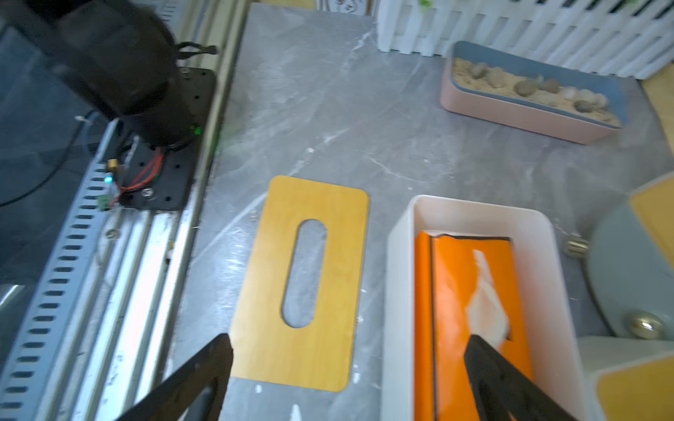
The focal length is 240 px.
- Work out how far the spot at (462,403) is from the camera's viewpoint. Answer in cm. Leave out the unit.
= 17.1
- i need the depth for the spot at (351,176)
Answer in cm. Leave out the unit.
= 32.0
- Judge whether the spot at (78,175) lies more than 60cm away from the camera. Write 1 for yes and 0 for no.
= 0
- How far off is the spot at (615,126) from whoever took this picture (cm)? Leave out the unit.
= 36.1
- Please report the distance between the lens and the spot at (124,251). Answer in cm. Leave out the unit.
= 25.4
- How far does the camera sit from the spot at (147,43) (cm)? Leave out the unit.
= 19.8
